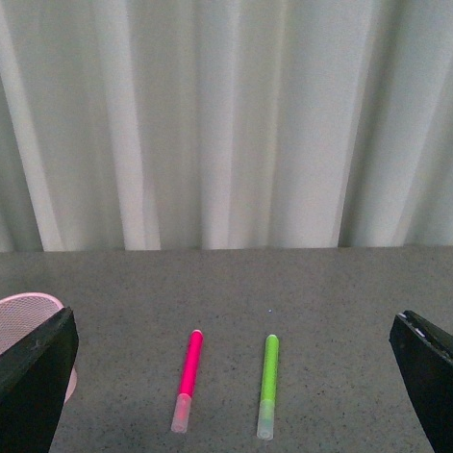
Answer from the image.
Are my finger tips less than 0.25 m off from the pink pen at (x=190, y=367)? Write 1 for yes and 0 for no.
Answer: 0
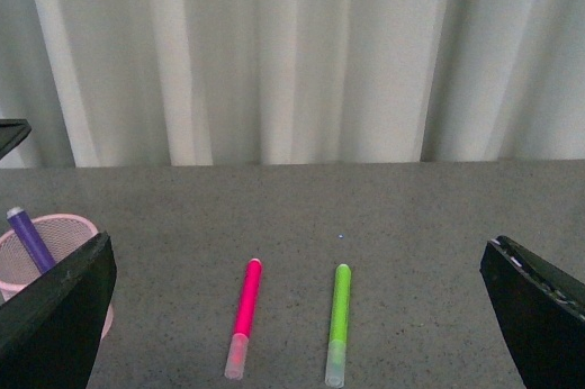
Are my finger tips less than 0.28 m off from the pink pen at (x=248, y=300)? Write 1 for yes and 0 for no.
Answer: 0
